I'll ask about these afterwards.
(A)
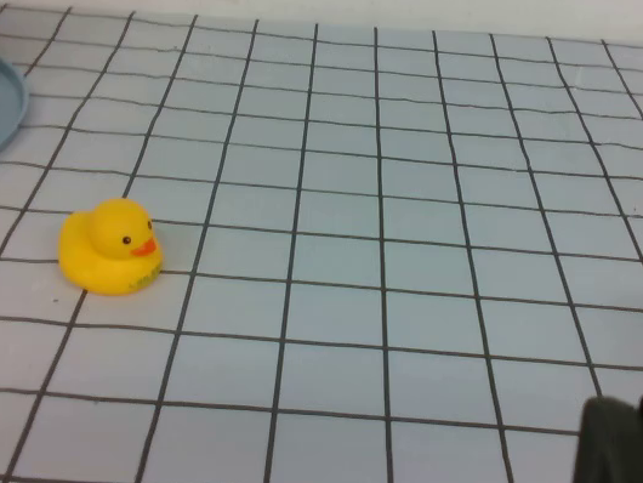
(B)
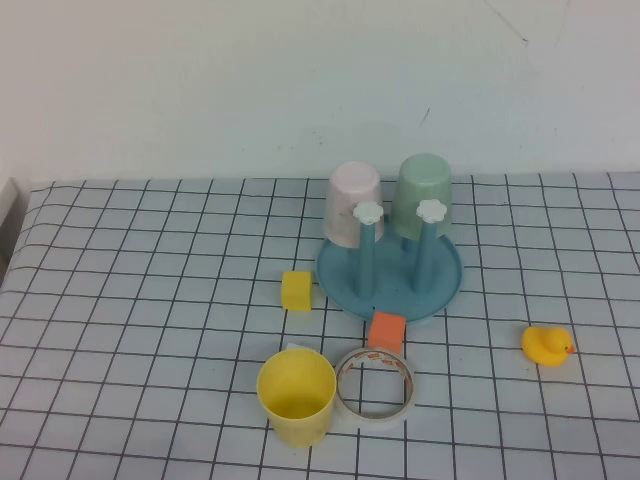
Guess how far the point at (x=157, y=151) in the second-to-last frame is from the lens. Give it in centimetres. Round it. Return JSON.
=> {"result_cm": 37}
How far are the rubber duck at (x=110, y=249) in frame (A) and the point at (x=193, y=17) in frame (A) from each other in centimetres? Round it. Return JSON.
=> {"result_cm": 24}
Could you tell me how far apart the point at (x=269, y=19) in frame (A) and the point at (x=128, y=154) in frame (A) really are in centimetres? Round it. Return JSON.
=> {"result_cm": 17}
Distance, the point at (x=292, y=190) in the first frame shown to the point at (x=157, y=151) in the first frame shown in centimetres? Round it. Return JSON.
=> {"result_cm": 7}
